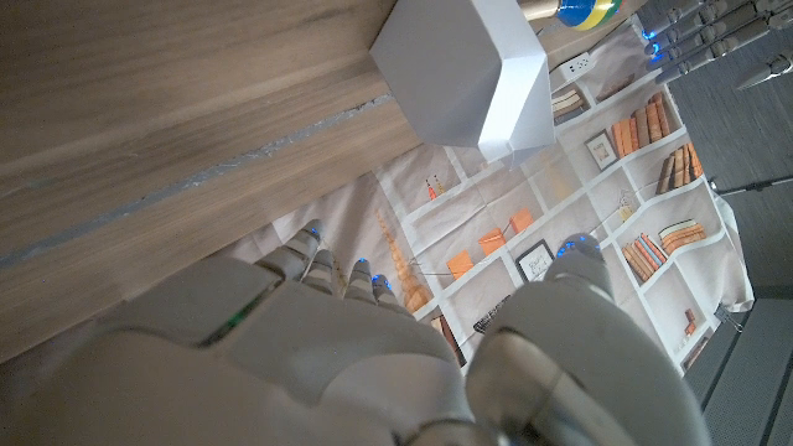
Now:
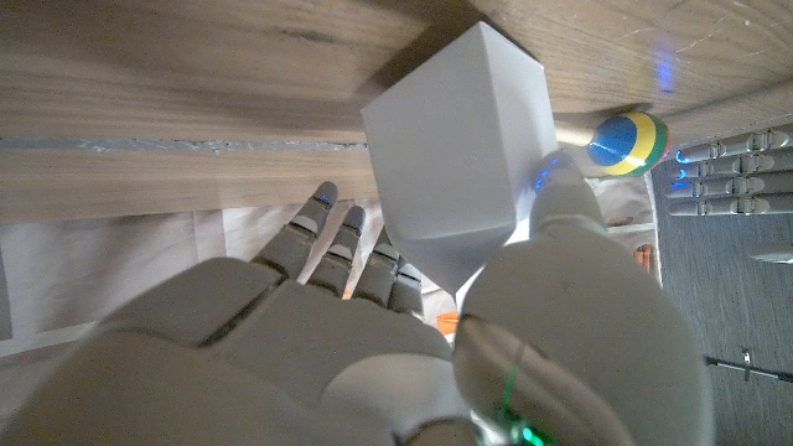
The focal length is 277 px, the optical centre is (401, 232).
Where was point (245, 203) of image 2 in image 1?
[287, 209]
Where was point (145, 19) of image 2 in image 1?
[231, 50]
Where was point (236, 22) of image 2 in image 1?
[281, 27]
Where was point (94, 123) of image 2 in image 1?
[196, 158]
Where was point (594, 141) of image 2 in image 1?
[561, 6]
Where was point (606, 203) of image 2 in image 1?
[603, 75]
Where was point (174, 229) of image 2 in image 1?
[243, 253]
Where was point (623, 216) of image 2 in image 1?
[624, 77]
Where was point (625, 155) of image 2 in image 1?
[592, 5]
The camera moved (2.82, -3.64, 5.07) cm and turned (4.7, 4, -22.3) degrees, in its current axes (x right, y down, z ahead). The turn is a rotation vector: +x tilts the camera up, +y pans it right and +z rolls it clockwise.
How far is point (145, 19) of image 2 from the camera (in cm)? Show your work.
In image 1: (231, 50)
Lens distortion: small, but non-square pixels can throw off triangulation
Depth by eye ≈ 9.7 cm
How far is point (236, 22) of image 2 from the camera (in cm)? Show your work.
In image 1: (281, 27)
Lens distortion: small, but non-square pixels can throw off triangulation
Depth by eye ≈ 10.4 cm
